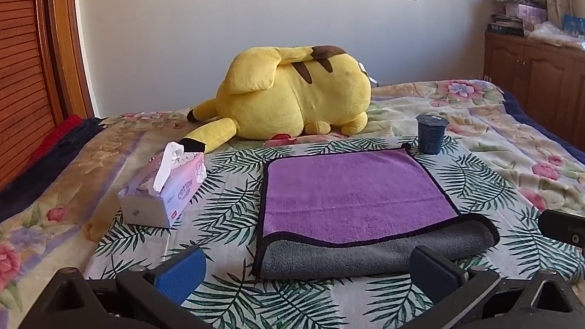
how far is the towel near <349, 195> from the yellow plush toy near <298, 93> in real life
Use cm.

approximately 34.9cm

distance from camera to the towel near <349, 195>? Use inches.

approximately 18.6in

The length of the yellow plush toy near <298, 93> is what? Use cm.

approximately 37.5cm

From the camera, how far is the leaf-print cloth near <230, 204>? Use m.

approximately 0.476m

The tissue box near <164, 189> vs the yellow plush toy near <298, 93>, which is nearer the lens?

the tissue box

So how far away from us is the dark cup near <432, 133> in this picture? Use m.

approximately 0.582m

